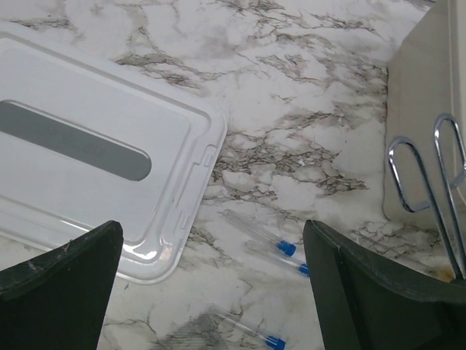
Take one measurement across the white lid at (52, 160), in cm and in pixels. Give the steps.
Physical span ≈ 21.1 cm
Edge pixels: (23, 241), (92, 56)
Span in the image = √((92 − 23)² + (241 − 56)²) = 197 px
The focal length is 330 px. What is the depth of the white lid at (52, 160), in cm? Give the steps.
Depth = focal length × physical span ÷ span in the image = 330 × 21.1 ÷ 197 = 35.3 cm
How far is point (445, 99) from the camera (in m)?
0.314
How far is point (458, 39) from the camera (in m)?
0.309
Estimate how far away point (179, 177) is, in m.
0.352
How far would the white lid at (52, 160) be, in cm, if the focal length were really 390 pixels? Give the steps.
Depth = focal length × physical span ÷ span in the image = 390 × 21.1 ÷ 197 = 41.8 cm
